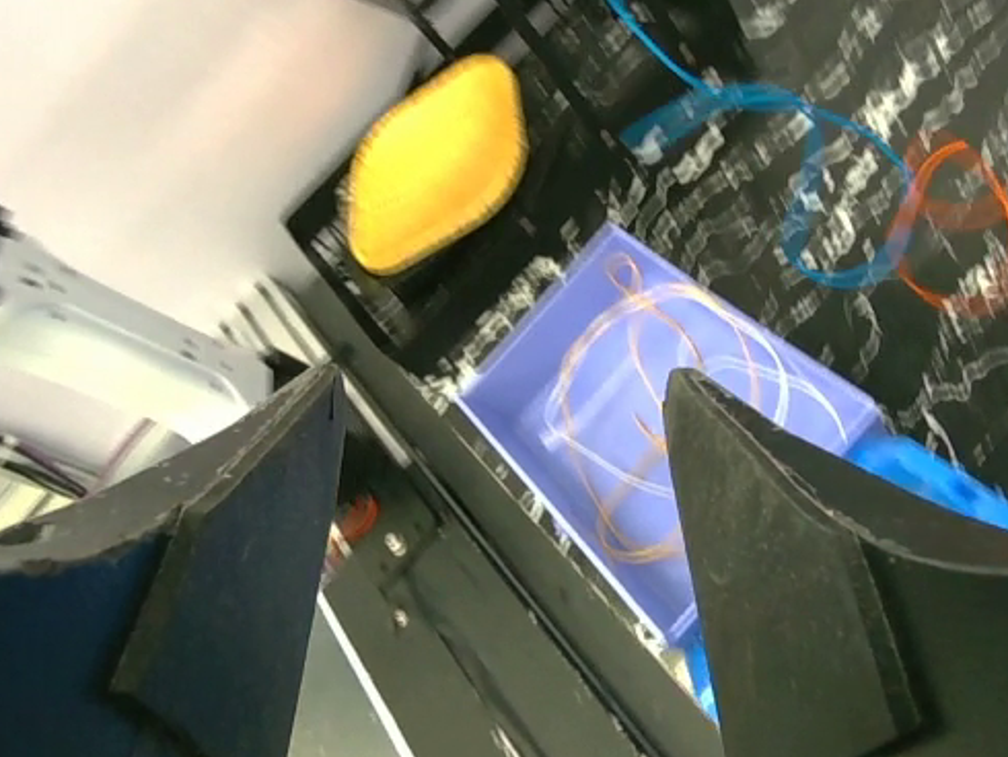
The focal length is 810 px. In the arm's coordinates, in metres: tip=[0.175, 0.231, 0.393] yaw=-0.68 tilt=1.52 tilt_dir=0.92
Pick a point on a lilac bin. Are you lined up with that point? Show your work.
Lilac bin: at (579, 455)
Where the gripper would land if lowered vertically: (891, 697)
Error right in the picture ~ -0.165 m
Error up in the picture ~ 0.169 m
Picture right, in the arm's axes = (cos(yaw), sin(yaw)) = (cos(-0.68), sin(-0.68)) = (0.778, -0.629)
Picture up, in the arm's axes = (-sin(yaw), cos(yaw)) = (0.629, 0.778)
Move = error right * picture right + error up * picture up = -0.165 * (0.778, -0.629) + 0.169 * (0.629, 0.778) = (-0.022, 0.235) m
Target = tip + move = (0.175, 0.231) + (-0.022, 0.235) = (0.153, 0.466) m
Length of the move = sqrt((-0.022)**2 + 0.235**2) = 0.236 m
Lined up (within 0.02 m)? 0.236 >= 0.02, so no
